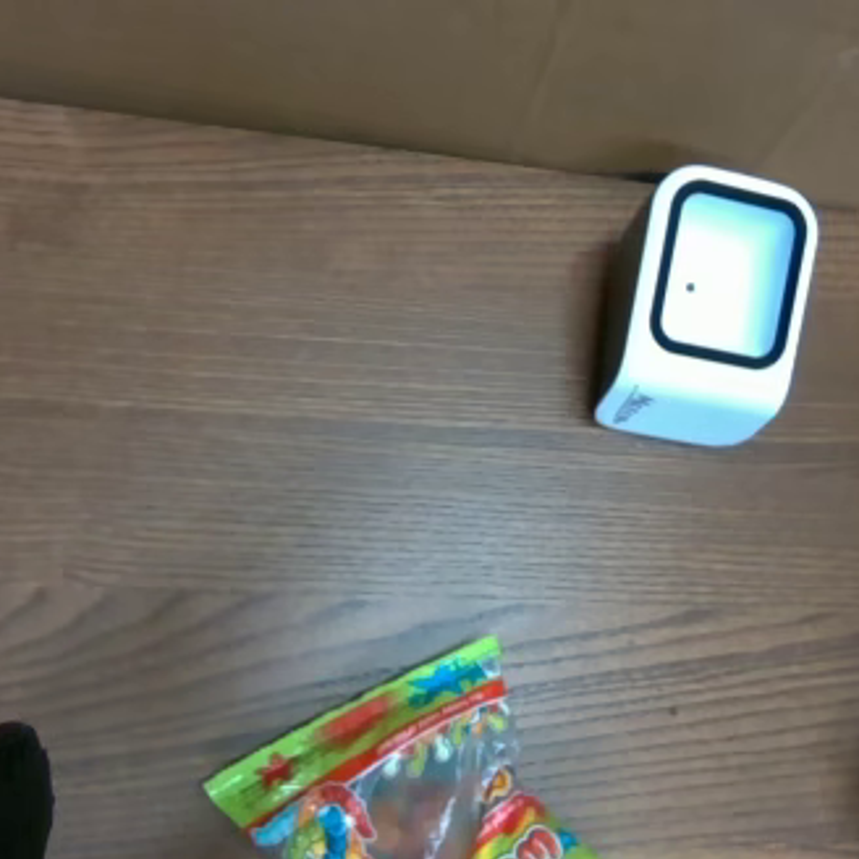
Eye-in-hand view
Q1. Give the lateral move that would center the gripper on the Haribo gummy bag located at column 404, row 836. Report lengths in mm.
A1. left 34 mm

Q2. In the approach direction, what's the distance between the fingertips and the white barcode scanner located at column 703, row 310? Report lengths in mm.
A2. 340 mm

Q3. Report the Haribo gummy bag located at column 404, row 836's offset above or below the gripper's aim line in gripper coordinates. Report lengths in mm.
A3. down 227 mm

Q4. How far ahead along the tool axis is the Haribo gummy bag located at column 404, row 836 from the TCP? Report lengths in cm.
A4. 18.7 cm

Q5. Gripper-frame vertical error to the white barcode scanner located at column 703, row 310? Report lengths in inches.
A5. down 1.6 in

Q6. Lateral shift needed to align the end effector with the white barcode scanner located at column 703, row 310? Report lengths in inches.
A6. right 4.2 in

